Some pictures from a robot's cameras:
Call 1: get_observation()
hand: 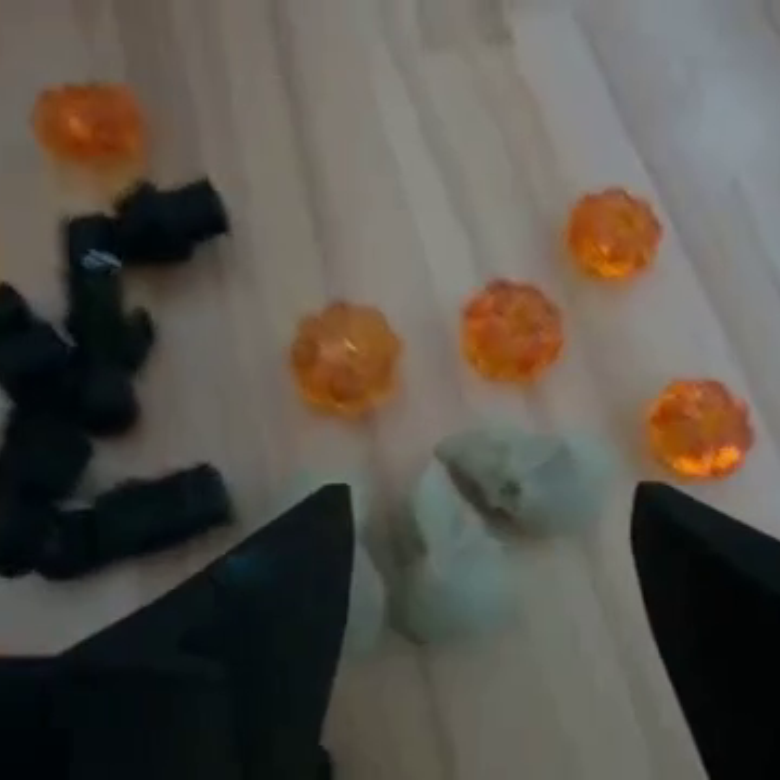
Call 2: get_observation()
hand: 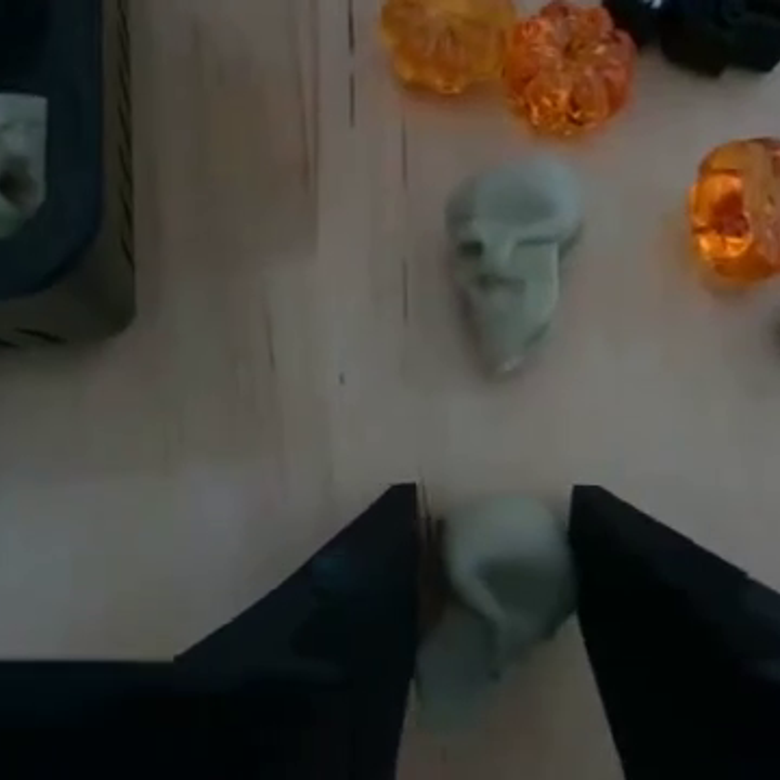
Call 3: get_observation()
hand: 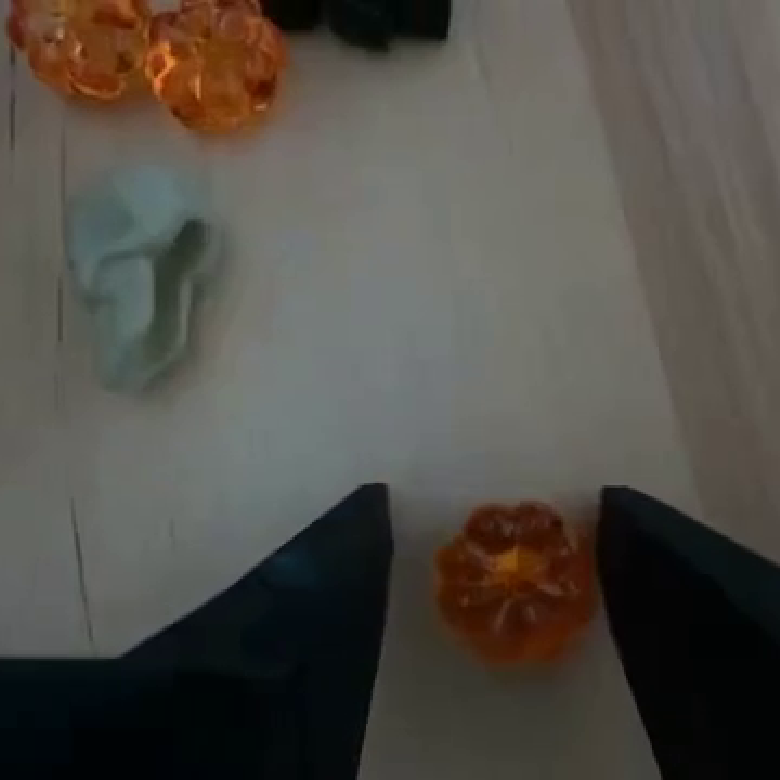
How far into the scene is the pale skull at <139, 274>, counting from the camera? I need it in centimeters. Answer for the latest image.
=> The camera is 10.4 cm from the pale skull at <139, 274>.
